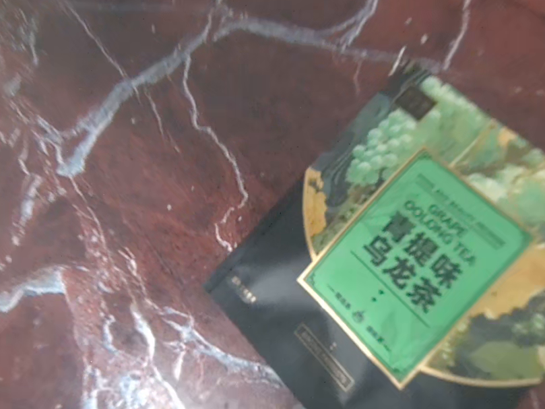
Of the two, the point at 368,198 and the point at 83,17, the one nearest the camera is the point at 368,198.
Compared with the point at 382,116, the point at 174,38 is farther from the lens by 1.3 in.
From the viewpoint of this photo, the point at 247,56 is 6.4 in away.
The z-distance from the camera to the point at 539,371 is 4.4 in.
